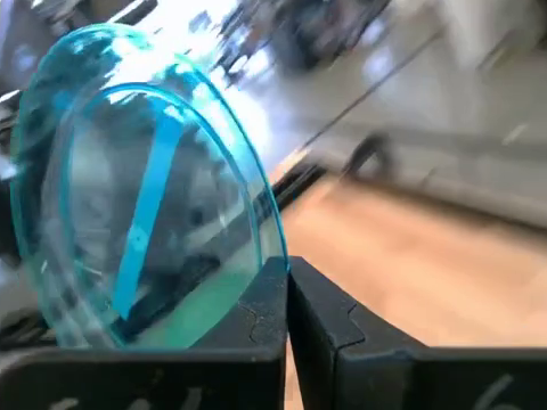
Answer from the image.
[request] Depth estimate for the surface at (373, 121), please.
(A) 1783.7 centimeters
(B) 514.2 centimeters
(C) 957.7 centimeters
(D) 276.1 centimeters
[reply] D
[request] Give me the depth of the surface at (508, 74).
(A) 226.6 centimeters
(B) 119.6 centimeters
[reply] A
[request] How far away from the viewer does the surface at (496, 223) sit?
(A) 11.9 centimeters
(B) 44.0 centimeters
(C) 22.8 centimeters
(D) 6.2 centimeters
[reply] B
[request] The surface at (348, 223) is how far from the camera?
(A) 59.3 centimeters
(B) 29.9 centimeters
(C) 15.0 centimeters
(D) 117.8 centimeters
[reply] A
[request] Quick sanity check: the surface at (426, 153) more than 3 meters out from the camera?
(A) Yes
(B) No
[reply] B
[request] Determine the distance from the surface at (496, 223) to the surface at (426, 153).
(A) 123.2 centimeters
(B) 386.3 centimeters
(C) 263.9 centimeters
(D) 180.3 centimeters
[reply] D
